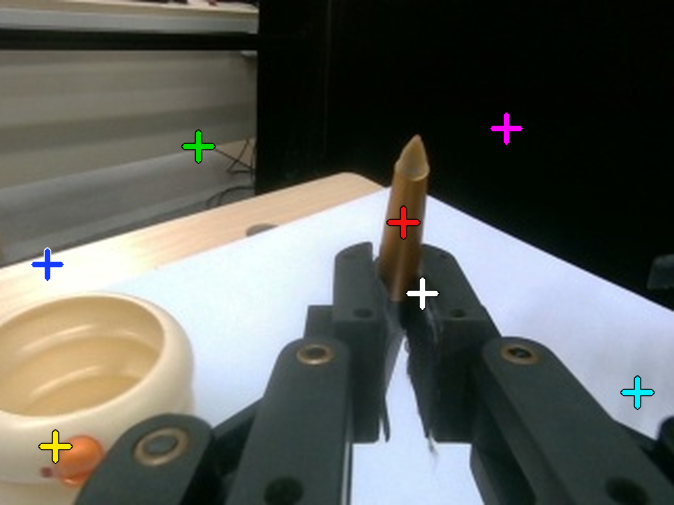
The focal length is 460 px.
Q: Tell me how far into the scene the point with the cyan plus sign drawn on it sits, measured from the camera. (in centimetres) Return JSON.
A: {"value_cm": 38.6}
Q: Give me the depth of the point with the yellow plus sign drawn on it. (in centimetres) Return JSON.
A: {"value_cm": 17.5}
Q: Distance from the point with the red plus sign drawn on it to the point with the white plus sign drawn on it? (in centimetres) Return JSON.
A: {"value_cm": 1.4}
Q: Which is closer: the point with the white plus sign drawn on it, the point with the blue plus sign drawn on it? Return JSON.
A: {"value": "point with the white plus sign drawn on it"}
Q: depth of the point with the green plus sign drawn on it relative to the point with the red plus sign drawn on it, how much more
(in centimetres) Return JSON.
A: {"value_cm": 170.4}
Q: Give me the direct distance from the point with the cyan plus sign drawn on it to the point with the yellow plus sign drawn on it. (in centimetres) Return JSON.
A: {"value_cm": 42.6}
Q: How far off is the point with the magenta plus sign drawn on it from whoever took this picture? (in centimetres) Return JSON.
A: {"value_cm": 115.3}
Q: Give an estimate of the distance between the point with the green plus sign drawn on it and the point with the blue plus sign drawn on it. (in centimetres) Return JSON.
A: {"value_cm": 144.1}
